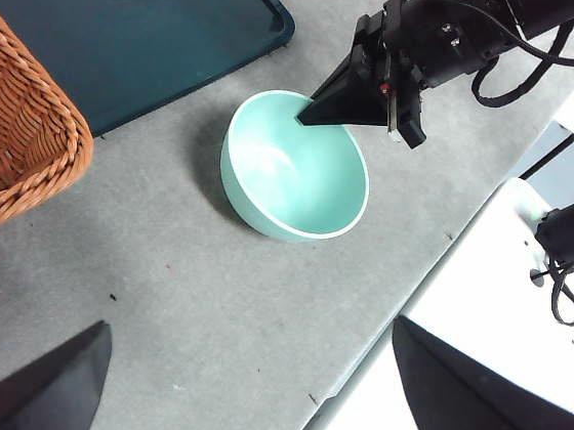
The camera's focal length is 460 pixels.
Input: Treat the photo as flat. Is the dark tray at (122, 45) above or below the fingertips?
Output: In the photo, the dark tray at (122, 45) is above the fingertips.
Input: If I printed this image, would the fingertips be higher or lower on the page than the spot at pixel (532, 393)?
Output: The fingertips are higher in the image.
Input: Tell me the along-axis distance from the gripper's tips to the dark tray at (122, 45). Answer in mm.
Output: 305mm.
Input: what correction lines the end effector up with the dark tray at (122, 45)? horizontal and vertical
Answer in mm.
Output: 109mm to the left and 71mm up to line up with the dark tray at (122, 45).
